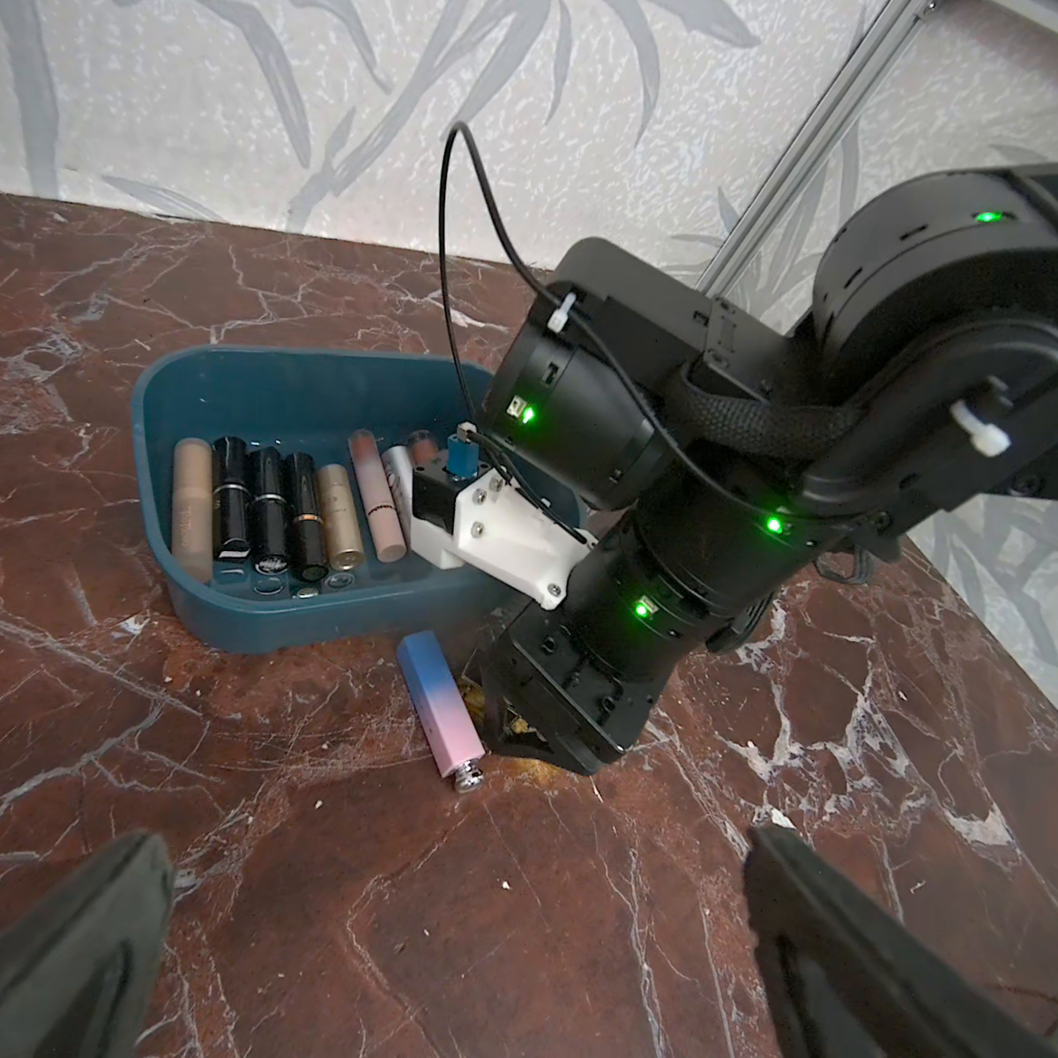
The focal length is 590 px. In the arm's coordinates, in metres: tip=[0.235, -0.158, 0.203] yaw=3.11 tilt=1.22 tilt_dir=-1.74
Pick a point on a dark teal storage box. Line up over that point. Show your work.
Dark teal storage box: at (294, 398)
Spot straight below the gripper: (276, 993)
Error right in the image ≈ -0.049 m, ignoring height (the point only appears right of the landing spot because of the viewpoint)
Error up in the image ≈ 0.281 m
Image right, in the arm's axes = (cos(yaw), sin(yaw)) = (cos(3.11), sin(3.11)) = (-1.000, 0.032)
Image up, in the arm's axes = (-sin(yaw), cos(yaw)) = (-0.032, -1.000)
Move = error right × image right + error up × image up = -0.049 × (-1.000, 0.032) + 0.281 × (-0.032, -1.000) = (0.040, -0.283) m
New position = tip + move = (0.235, -0.158) + (0.040, -0.283) = (0.275, -0.441) m
Length of the move = √(0.040² + (-0.283)²) = 0.286 m
Lined up before moving (within 0.02 m)? 0.286 ≥ 0.02, so no
